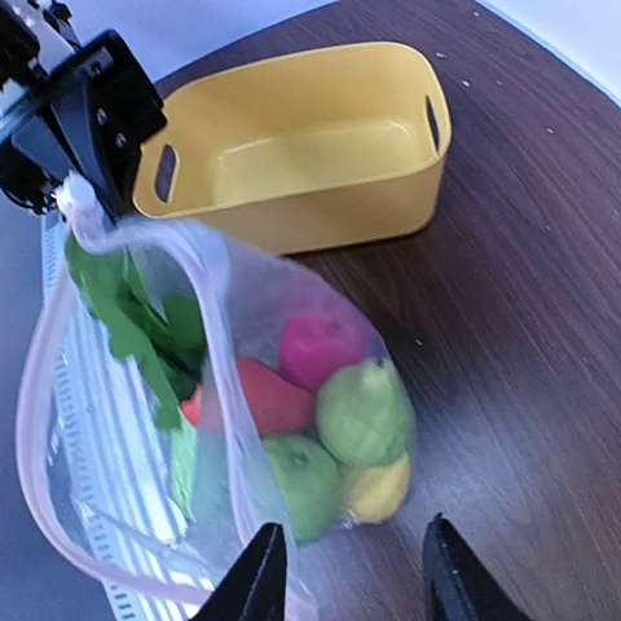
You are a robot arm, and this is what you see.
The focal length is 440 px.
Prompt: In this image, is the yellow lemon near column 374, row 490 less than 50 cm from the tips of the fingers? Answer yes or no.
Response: yes

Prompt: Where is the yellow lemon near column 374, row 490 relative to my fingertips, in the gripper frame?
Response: 1.6 cm to the right; 14.0 cm down; 14.5 cm forward

